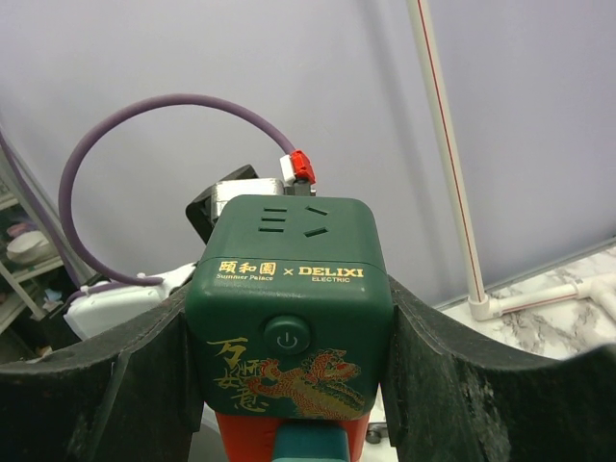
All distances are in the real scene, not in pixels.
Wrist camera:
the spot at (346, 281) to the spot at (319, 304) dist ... 0.010 m.
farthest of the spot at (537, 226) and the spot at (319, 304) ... The spot at (537, 226).
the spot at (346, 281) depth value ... 0.101 m.
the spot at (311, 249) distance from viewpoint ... 0.112 m.
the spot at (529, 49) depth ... 0.616 m.
